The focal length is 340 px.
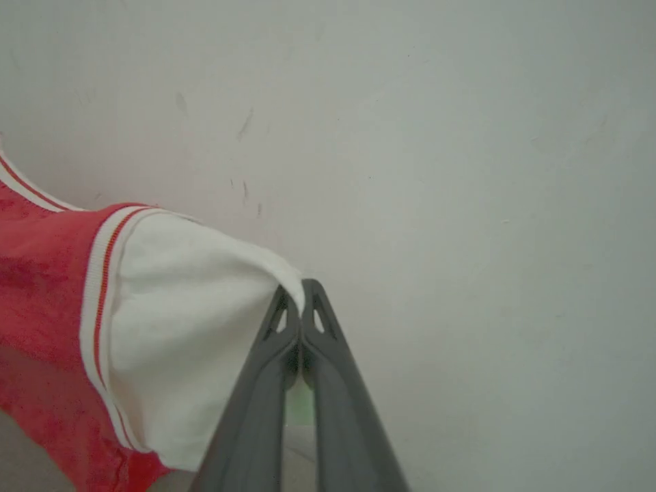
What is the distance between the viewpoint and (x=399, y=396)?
0.357m

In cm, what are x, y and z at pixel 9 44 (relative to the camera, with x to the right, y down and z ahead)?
(-29.4, -18.7, 27.8)

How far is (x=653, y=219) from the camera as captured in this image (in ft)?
0.805

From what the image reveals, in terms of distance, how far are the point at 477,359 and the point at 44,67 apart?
0.478 metres

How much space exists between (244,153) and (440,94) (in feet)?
0.511

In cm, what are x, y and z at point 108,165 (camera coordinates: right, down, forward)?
(-21.2, -7.8, 31.0)

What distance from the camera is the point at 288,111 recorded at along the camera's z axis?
10.26 inches

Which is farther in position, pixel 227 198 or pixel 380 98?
pixel 227 198

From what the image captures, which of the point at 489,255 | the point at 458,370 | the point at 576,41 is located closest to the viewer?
the point at 576,41

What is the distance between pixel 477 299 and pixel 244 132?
0.240 m

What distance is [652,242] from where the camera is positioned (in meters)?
0.252

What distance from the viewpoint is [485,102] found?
0.236m

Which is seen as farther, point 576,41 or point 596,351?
point 596,351

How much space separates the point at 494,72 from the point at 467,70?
0.68 inches

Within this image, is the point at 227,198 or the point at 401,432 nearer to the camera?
the point at 227,198

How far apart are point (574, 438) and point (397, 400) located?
16.9 centimetres

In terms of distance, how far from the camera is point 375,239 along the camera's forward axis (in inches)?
11.45

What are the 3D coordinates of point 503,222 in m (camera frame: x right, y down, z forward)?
(0.132, -0.018, 0.266)

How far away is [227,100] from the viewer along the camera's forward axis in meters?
0.266

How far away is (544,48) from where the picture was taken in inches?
8.57

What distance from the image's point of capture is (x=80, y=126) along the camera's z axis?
29.9 centimetres

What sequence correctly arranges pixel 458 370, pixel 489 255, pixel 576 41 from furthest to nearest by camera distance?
1. pixel 458 370
2. pixel 489 255
3. pixel 576 41

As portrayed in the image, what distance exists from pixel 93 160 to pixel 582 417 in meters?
0.526
